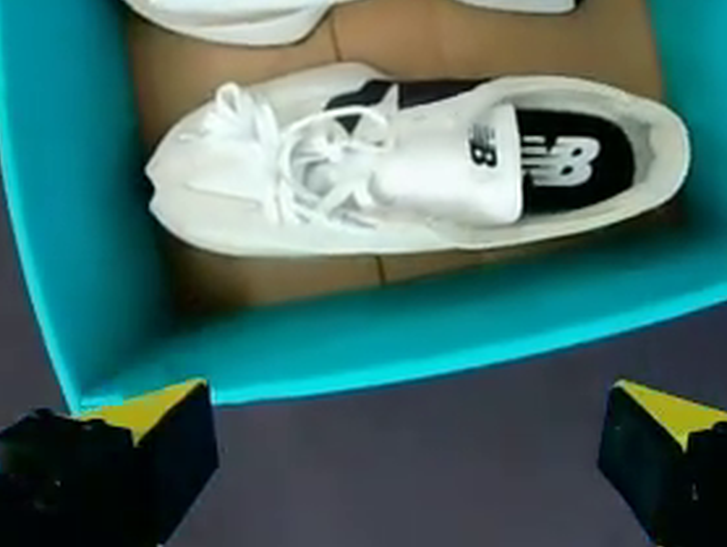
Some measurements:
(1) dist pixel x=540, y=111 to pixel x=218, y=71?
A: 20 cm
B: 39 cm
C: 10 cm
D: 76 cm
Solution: A
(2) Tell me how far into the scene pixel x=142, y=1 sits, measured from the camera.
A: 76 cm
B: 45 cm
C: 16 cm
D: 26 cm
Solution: D
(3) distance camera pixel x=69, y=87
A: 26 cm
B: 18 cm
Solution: A
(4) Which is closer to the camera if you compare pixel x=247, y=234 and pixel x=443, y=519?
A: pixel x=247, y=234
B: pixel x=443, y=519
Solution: A
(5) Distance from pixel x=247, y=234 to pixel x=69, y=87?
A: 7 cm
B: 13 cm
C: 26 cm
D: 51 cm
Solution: B
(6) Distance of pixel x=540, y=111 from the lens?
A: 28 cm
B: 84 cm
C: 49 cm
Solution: A
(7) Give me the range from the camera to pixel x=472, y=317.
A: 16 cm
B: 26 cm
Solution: B
